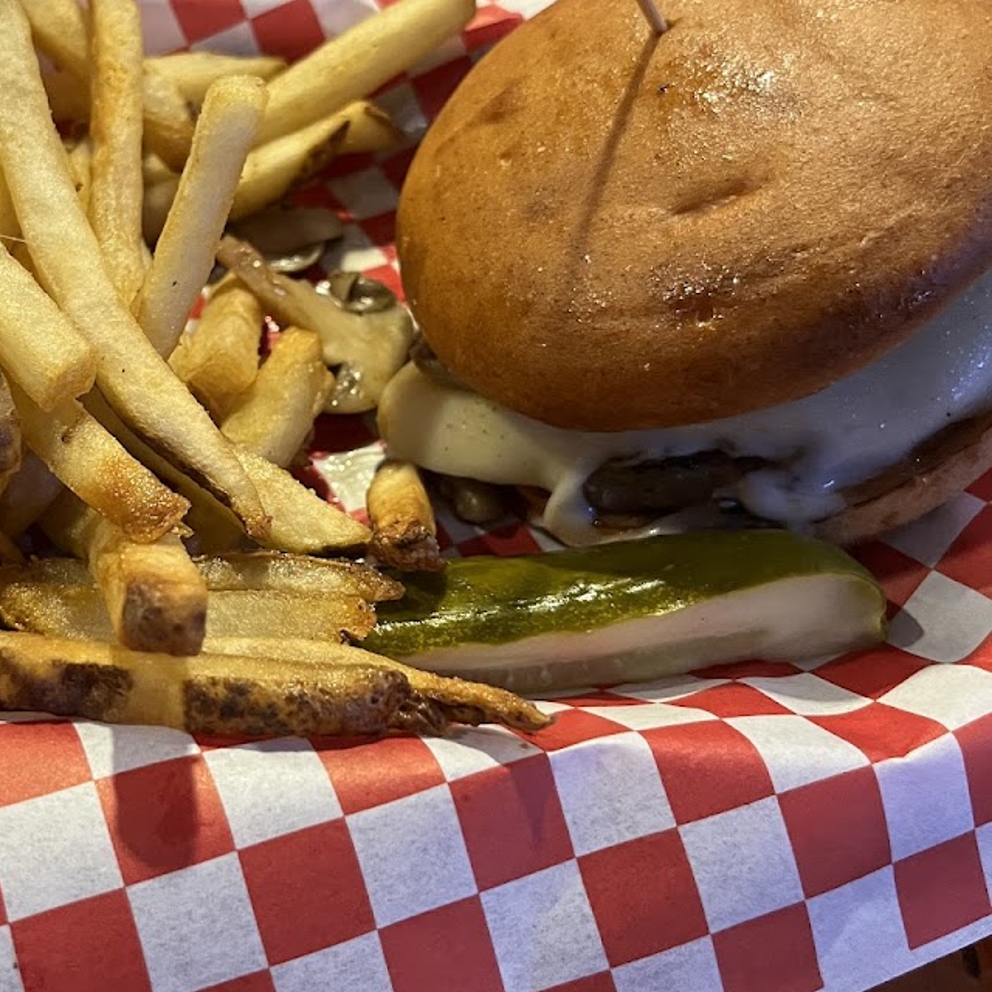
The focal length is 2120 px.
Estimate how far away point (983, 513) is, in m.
0.373
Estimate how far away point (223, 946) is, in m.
0.294
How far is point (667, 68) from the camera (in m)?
0.361
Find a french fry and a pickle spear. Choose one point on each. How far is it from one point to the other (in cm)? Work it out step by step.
French fry: at (205, 687), depth ~ 29.9 cm
Pickle spear: at (631, 609), depth ~ 34.0 cm
Offset across the image ~ 6.7 cm
Depth offset = 34.0 - 29.9 = 4.1 cm
Total distance = sqrt(offset across the image**2 + depth offset**2) = sqrt(6.7**2 + 4.1**2) = 7.9 cm
